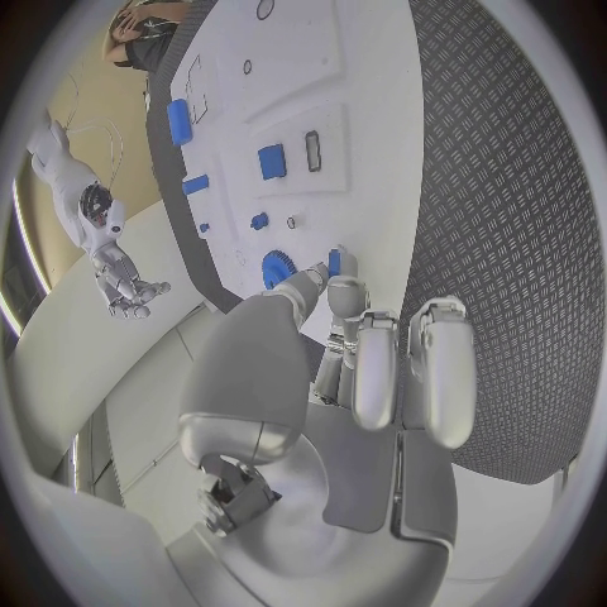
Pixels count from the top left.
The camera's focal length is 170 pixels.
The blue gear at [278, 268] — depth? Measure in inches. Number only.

7.5

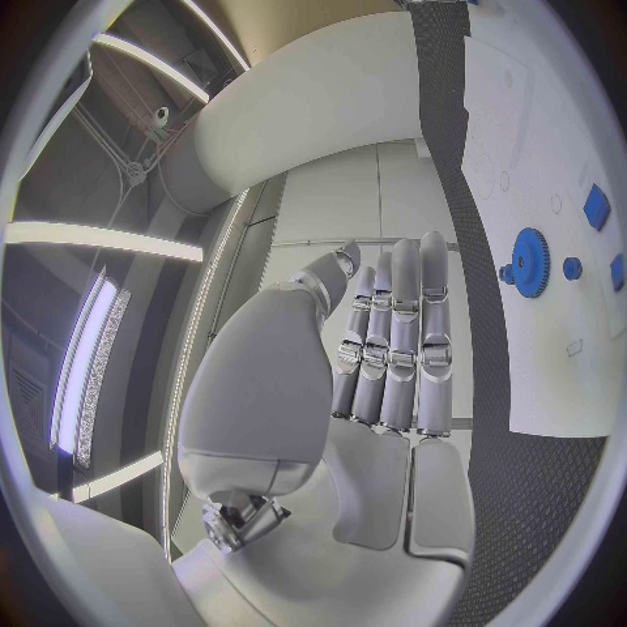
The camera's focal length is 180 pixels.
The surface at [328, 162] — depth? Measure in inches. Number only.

58.4

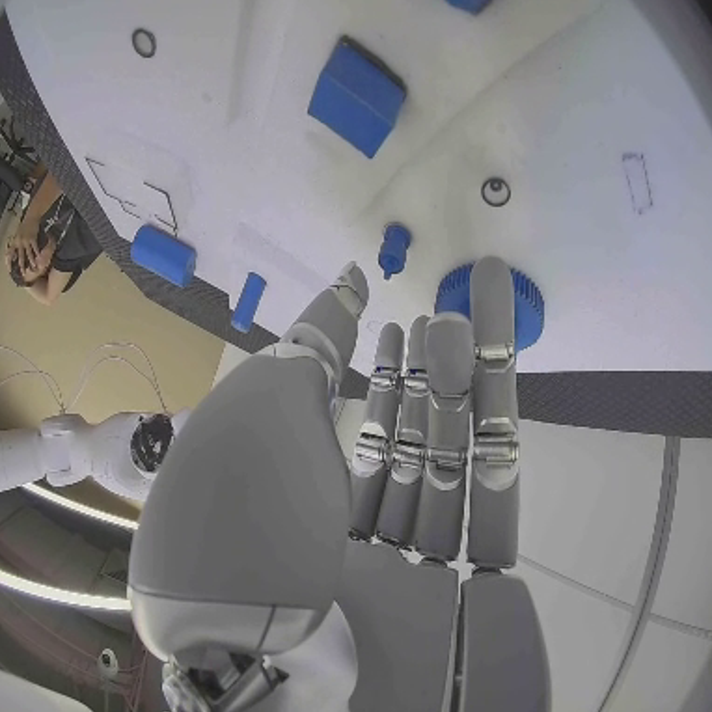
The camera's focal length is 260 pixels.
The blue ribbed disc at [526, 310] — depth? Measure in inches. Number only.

4.3

